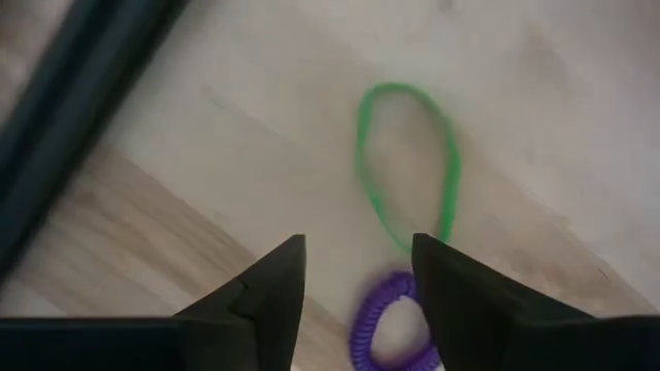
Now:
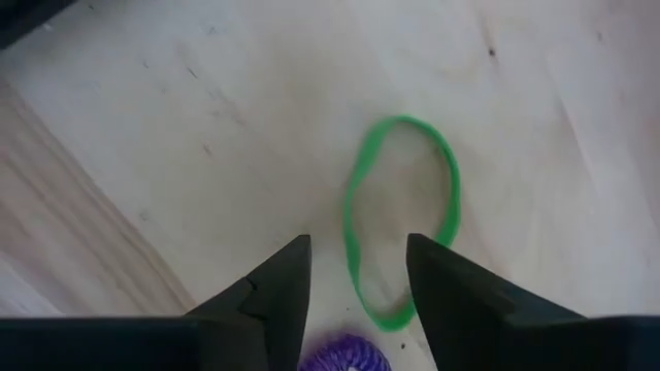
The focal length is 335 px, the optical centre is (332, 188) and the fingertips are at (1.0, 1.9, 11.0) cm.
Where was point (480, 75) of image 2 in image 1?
[441, 30]
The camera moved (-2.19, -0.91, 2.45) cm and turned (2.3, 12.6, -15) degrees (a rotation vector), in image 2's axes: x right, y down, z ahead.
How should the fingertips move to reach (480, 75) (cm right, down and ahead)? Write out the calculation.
Same point in image 1: (441, 30)
Lens distortion: small
With the camera's turn undone = (441, 30) rotated by (-2.3, -12.6, 15) degrees = (396, 76)
Shift in x = 396 - 480 = -84 px
Pixels from centre = 396 - 332 = 64 px
Depth = (focal length × move right - pixels from centre × move ahead) / shift = (335 × (-2.19) - 64 × 2.45) / (-84) = (-733.65 - 156.8) / (-84) = -890.45 / (-84) = 10.6 cm
Right of the camera = (x - centre x) × depth / focal length = (480 - 332) × 10.6 / 335 = 4.7 cm
Down from the camera = (y - centre y) × depth / focal length = (75 - 188) × 10.6 / 335 = -3.6 cm
Offset = (right, down, depth) - fingertips = (4.7, -3.6, 10.6) - (1.0, 1.9, 11.0) = (3.7, -5.5, -0.4) cm
If I closed now, would that point be between the fingertips? no
